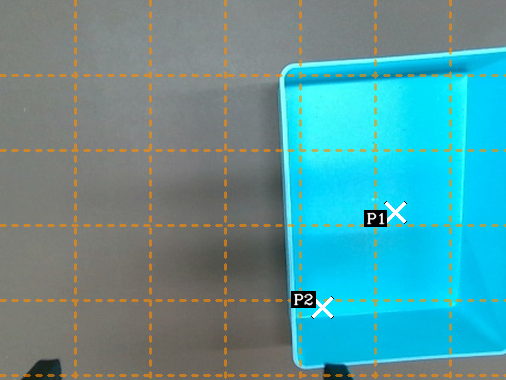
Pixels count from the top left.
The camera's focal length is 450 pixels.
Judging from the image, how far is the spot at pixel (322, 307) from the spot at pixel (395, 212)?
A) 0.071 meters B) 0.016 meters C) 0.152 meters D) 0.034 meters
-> C)
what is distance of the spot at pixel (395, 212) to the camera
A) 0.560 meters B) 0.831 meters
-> A)
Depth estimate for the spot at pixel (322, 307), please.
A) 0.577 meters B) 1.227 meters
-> A)
